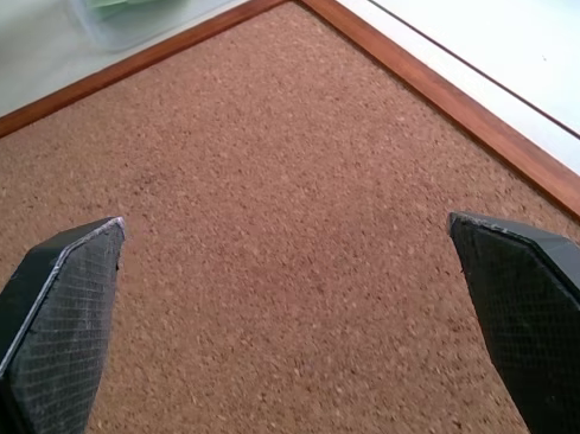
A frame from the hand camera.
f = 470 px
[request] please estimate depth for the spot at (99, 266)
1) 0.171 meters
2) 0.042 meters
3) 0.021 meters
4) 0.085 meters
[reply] 4
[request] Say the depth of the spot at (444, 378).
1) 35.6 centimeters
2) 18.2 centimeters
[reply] 2
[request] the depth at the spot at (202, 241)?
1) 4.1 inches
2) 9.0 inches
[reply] 2
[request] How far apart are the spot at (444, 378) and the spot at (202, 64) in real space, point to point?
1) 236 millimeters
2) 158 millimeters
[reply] 1
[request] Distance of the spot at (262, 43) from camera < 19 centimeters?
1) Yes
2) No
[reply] 2
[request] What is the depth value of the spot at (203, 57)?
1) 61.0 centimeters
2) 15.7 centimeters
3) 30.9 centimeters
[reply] 3
